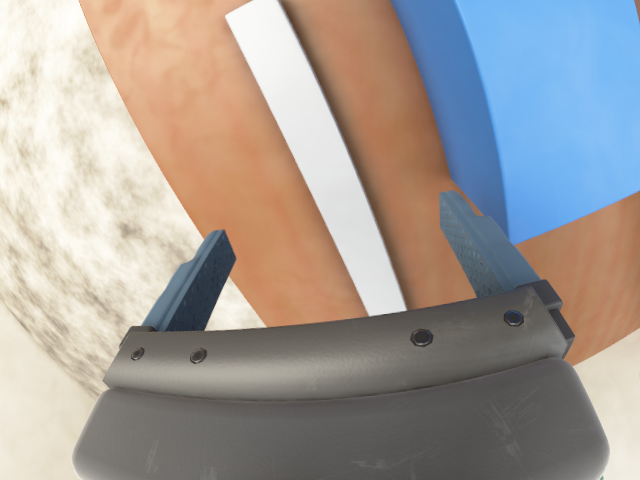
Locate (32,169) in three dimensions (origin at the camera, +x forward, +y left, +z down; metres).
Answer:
(1.164, 1.669, -0.409)

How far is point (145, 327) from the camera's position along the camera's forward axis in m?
0.091

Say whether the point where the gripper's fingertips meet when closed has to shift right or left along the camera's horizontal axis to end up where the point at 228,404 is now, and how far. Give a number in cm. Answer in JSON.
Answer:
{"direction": "left", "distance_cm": 2.4}

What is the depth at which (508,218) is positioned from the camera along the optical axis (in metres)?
0.142

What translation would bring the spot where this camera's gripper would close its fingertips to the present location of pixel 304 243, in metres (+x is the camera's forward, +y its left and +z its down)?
(0.134, 0.020, 0.010)

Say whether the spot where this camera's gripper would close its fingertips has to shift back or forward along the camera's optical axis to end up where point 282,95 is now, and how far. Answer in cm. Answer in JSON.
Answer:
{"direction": "forward", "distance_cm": 4.8}

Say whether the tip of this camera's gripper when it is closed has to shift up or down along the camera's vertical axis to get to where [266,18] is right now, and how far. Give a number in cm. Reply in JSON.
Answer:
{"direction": "up", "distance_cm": 14.8}

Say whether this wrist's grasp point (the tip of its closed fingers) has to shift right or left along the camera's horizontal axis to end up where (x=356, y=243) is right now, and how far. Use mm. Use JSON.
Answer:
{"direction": "right", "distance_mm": 26}

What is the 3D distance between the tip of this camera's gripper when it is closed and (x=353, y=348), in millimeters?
98

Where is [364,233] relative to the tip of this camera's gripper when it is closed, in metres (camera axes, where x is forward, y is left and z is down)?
(0.104, -0.032, 0.001)

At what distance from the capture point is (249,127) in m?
0.231

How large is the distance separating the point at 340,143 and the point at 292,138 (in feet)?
0.118

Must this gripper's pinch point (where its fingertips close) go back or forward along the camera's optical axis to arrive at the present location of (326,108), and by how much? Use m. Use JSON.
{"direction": "forward", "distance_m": 0.052}

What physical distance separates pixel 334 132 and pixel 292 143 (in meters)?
0.032

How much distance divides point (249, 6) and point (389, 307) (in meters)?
0.295

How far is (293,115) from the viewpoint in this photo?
0.682ft

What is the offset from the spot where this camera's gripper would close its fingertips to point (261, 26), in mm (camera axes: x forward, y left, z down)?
(21, 47, -143)

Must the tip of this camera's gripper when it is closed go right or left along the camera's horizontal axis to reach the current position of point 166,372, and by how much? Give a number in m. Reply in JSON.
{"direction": "left", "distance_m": 0.042}

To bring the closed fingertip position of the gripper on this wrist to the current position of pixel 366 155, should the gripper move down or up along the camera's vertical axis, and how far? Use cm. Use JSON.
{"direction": "up", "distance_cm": 6.2}

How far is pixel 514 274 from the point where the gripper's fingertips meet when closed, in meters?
0.092
